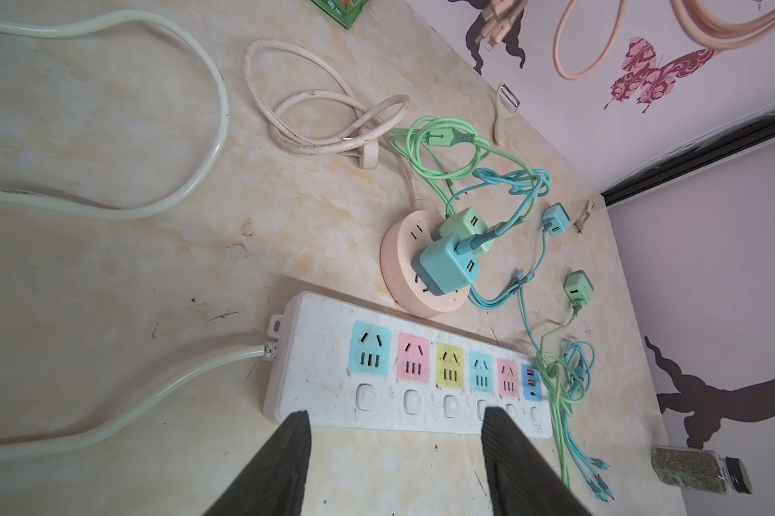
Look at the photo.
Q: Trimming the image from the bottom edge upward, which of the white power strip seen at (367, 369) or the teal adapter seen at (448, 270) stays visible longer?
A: the teal adapter
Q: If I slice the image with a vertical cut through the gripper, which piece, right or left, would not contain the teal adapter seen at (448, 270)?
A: left
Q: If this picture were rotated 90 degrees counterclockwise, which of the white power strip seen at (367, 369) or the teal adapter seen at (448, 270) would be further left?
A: the teal adapter
